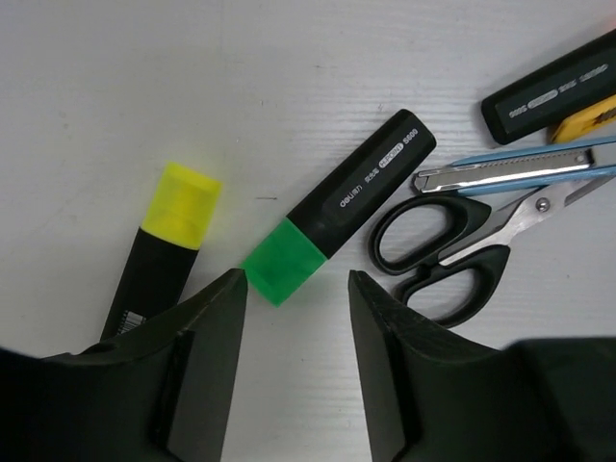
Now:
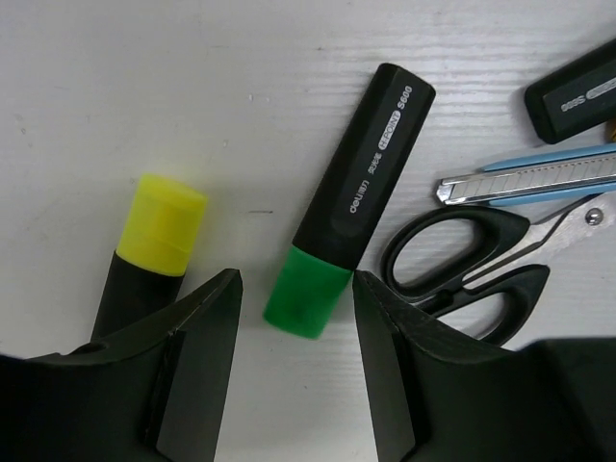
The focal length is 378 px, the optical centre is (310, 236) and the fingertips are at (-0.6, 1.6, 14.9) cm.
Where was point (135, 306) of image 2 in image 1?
[155, 272]
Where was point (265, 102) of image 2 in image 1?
[272, 107]
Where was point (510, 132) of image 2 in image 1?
[471, 136]
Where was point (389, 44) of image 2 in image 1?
[374, 66]
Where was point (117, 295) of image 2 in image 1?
[140, 264]
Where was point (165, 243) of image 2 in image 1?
[184, 219]
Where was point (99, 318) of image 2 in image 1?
[121, 285]
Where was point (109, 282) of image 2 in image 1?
[133, 252]
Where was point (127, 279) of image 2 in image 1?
[149, 249]
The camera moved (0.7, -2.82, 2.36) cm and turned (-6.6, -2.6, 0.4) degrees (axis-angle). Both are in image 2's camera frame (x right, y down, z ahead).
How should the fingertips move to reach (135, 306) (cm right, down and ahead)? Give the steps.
Match in image 1: (155, 272)
Lens distortion: small
Corrected for the turn = (155, 272) rotated by (6.6, 2.6, -0.4) degrees = (175, 229)
Disparity in y = 229 − 306 = -77 px
Pixels from centre = 229 − 236 = -7 px
Depth = (focal length × move down − pixels from centre × move ahead) ÷ disparity = (378 × (-2.82) − (-7) × 2.36) ÷ (-77) = (-1065.96 − (-16.52)) ÷ (-77) = -1049.44 ÷ (-77) = 13.6 cm
Right of the camera = (x − centre x) × depth ÷ focal length = (135 − 310) × 13.6 ÷ 378 = -6.3 cm
Down from the camera = (y − centre y) × depth ÷ focal length = (306 − 236) × 13.6 ÷ 378 = 2.5 cm
Offset = (right, down, depth) − fingertips = (-6.3, 2.5, 13.6) − (-0.6, 1.6, 14.9) = (-5.7, 0.9, -1.3) cm
Between the fingers? no
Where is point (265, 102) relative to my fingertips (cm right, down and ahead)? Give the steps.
Match in image 1: (272, 107)
Lens distortion: small
Corrected for the turn = (272, 107) rotated by (6.6, 2.6, -0.4) degrees = (287, 57)
Disparity in y = 57 − 102 = -45 px
Pixels from centre = 57 − 236 = -179 px
Depth = (focal length × move down − pixels from centre × move ahead) ÷ disparity = (378 × (-2.82) − (-179) × 2.36) ÷ (-45) = (-1065.96 − (-422.44)) ÷ (-45) = -643.52 ÷ (-45) = 14.3 cm
Right of the camera = (x − centre x) × depth ÷ focal length = (265 − 310) × 14.3 ÷ 378 = -1.7 cm
Down from the camera = (y − centre y) × depth ÷ focal length = (102 − 236) × 14.3 ÷ 378 = -5.1 cm
Offset = (right, down, depth) − fingertips = (-1.7, -5.1, 14.3) − (-0.6, 1.6, 14.9) = (-1.1, -6.7, -0.6) cm
Between the fingers? no
